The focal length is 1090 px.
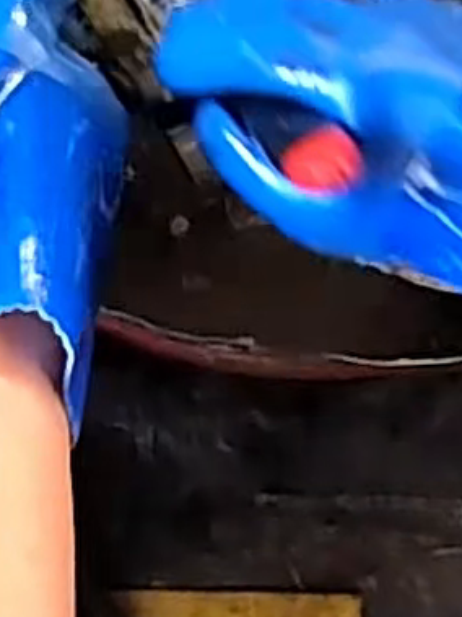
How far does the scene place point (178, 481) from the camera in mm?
837

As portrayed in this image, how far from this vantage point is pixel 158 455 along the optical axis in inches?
32.85

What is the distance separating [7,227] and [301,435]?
513 millimetres

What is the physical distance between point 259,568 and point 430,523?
0.138m

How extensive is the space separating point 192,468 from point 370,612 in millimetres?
180

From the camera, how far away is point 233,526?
85.9 cm

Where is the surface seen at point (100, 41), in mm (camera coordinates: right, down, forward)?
(-61, -123, 495)

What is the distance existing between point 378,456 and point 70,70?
0.522 m

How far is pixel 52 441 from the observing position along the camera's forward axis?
37.6 centimetres

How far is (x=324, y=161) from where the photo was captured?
34.2 cm

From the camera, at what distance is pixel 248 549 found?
86.0 cm

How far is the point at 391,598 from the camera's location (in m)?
0.873

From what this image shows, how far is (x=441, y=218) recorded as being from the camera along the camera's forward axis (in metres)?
0.367

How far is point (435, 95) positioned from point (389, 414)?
0.546m

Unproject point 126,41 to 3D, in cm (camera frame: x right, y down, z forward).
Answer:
(-4.9, -12.3, 49.2)

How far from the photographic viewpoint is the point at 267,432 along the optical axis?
850 millimetres

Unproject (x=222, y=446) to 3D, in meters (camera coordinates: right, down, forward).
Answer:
(-0.006, 0.102, 0.839)
